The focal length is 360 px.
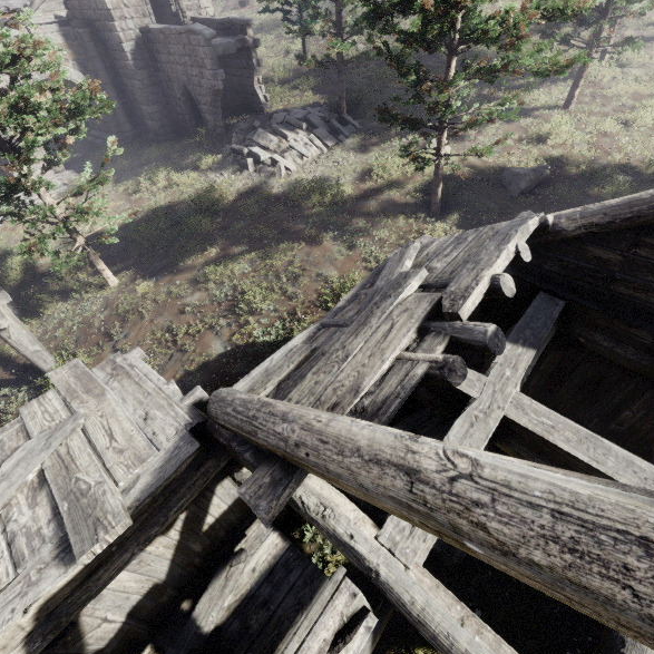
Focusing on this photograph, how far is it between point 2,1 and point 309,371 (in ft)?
122

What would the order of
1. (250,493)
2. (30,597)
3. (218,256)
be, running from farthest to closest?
(218,256)
(30,597)
(250,493)

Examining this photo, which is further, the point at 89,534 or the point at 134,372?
the point at 134,372

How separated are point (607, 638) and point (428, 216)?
1160 cm

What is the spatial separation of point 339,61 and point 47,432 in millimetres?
18561

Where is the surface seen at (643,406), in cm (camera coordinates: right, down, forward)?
(521, 129, 576)

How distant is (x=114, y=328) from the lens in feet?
39.7

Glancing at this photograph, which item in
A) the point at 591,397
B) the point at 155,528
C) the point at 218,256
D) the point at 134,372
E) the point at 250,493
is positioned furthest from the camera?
the point at 218,256

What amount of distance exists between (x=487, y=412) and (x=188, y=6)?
86.0ft

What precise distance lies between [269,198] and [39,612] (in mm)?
13891

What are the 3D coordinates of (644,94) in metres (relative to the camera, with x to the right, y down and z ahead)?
(15.38, -11.29, 16.57)

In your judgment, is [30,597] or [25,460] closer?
[30,597]

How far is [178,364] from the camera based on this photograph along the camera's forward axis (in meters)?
10.3

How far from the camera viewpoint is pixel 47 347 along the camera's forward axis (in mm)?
12546

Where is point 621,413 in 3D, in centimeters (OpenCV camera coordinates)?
(517, 152, 616)

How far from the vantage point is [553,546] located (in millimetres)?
1277

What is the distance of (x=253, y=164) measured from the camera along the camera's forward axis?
16727mm

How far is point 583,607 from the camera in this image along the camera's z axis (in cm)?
126

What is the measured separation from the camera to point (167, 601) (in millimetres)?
5491

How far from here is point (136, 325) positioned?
11.8m

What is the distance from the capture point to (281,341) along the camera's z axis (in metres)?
10.2

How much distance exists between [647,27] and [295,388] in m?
31.5

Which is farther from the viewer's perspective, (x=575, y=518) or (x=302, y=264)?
(x=302, y=264)
